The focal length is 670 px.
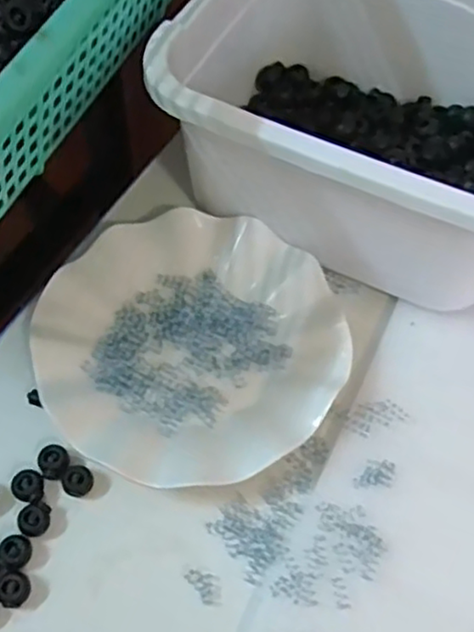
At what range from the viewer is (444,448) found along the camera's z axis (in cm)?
39.5

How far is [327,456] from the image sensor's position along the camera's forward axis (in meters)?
0.395

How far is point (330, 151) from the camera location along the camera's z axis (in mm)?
356

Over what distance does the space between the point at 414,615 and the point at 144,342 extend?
0.216 meters

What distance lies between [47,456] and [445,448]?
23.1 centimetres

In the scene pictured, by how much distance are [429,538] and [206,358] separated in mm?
162

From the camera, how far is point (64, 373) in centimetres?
39.6

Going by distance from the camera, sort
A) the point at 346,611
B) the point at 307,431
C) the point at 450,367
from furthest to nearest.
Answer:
1. the point at 450,367
2. the point at 307,431
3. the point at 346,611

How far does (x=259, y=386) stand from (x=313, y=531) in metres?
0.090

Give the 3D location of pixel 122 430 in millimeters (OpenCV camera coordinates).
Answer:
(-67, 67, 385)

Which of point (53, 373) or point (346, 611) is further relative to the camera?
point (53, 373)

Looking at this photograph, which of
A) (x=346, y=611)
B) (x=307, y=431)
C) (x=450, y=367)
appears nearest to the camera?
(x=346, y=611)

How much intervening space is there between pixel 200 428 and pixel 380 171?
0.172 m

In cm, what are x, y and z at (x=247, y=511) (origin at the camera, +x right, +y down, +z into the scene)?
(0.6, 11.2, 37.8)

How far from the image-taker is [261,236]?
1.464 ft

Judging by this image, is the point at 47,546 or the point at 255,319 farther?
the point at 255,319

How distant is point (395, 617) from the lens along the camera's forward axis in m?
0.346

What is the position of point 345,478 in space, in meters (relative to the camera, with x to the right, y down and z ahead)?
(0.061, 0.093, 0.382)

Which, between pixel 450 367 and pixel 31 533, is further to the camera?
pixel 450 367

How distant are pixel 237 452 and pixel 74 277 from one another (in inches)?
6.08

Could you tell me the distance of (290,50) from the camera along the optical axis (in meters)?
0.520

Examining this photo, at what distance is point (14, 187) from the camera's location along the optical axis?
337 millimetres

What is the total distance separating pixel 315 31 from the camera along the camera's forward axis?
0.505 m
